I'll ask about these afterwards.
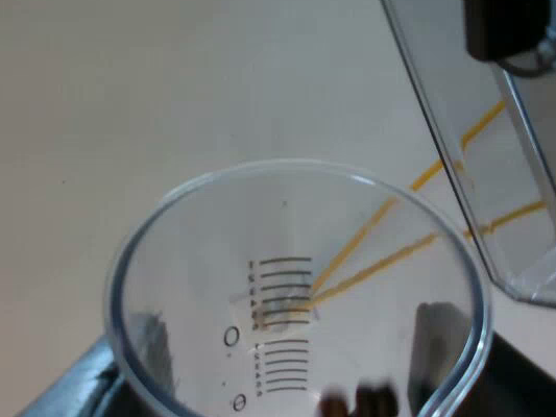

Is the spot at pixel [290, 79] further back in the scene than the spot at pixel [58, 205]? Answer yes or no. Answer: Yes
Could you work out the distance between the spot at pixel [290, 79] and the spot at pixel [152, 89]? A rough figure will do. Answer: 0.19m
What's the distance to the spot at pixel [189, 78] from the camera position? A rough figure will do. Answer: 0.80m
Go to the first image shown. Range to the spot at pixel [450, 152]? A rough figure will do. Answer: 0.87m
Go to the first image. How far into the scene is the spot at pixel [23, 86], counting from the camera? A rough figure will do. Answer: 0.68m
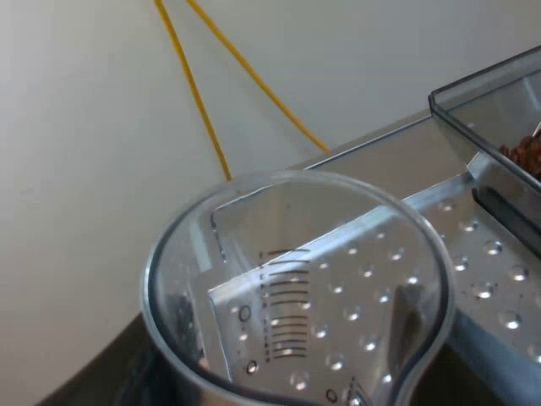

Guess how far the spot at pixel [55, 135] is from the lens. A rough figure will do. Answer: 0.88m
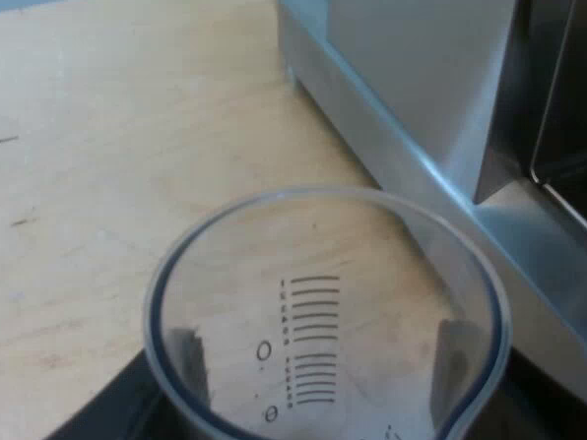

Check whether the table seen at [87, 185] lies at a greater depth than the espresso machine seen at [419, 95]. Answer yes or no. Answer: Yes
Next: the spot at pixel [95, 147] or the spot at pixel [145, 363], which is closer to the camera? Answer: The spot at pixel [145, 363]
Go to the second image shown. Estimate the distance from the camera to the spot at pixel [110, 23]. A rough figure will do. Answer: 0.81m
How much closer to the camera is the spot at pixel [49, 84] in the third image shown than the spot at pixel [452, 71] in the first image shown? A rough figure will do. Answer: 0.53m
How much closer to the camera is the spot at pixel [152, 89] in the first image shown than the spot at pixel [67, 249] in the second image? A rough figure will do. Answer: 0.24m
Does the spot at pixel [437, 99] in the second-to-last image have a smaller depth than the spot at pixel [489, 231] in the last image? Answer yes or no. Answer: No
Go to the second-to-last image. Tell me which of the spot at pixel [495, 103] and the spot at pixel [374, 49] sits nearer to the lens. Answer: The spot at pixel [495, 103]
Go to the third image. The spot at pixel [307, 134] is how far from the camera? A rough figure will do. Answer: 0.30m
